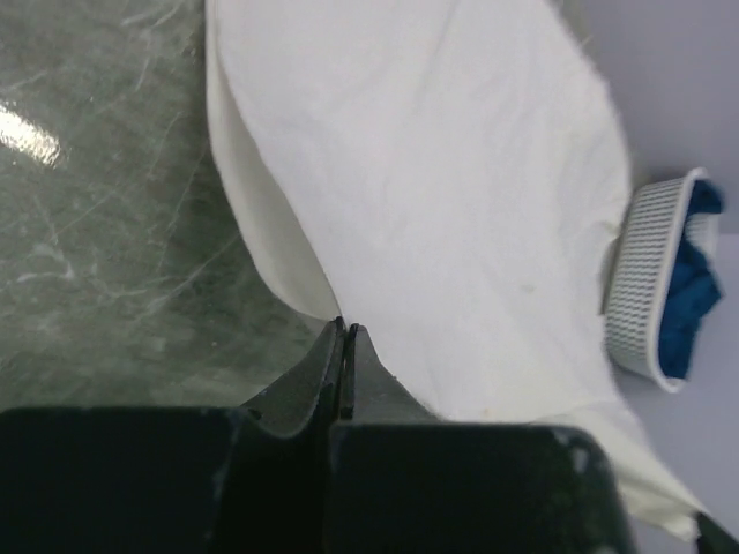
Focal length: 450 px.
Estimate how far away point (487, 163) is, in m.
0.469
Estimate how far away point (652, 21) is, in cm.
57.2
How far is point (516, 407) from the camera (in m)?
0.467
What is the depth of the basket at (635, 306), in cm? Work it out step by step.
Actual size ≈ 31.7 cm
Edges: (637, 373), (684, 176)
Apparent size = √((684 − 637)² + (373 − 176)²) = 203 px
Depth = focal length × actual size / apparent size = 450 × 31.7 / 203 = 70.3 cm
